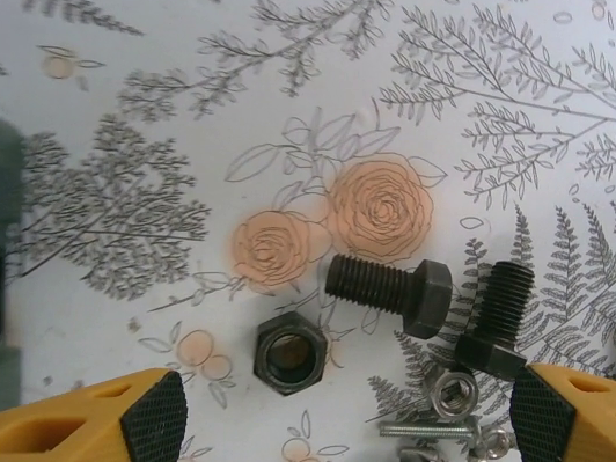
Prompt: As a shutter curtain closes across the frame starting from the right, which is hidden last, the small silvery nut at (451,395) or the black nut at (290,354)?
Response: The black nut

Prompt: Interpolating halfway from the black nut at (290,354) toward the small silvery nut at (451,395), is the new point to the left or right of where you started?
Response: Right

